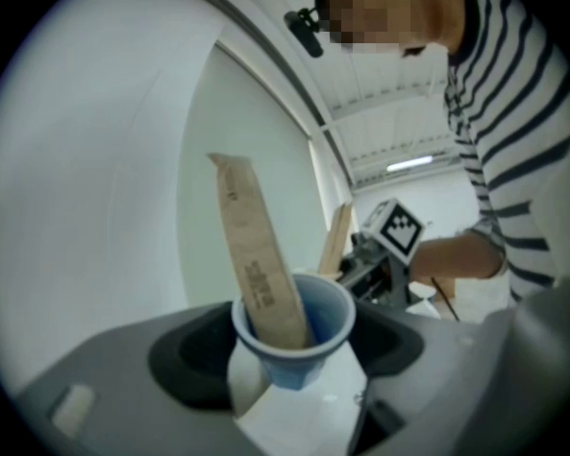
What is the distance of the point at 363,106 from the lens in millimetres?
1415

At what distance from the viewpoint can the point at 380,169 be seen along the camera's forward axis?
3.339 meters

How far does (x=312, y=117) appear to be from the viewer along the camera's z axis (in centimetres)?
147.4

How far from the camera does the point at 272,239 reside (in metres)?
0.100

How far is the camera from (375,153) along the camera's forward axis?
2.757m

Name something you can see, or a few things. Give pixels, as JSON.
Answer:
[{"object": "blue cup", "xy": [295, 372]}]

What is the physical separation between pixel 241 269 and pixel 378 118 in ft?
9.382

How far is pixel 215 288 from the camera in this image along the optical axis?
1.242ft

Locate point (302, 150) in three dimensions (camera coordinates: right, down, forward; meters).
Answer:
(0.180, -0.833, 1.431)

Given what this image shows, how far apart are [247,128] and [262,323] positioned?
2.934ft

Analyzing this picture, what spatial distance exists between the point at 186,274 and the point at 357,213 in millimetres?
4733

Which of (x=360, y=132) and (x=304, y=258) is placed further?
(x=360, y=132)

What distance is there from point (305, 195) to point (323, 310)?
118.0 cm

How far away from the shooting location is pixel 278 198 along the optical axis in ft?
2.740

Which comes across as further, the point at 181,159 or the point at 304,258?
the point at 304,258

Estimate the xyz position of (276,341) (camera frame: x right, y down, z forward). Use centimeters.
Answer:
(-0.6, 7.3, 7.9)

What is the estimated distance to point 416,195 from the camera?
3278 millimetres

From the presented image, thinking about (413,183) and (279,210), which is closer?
(279,210)
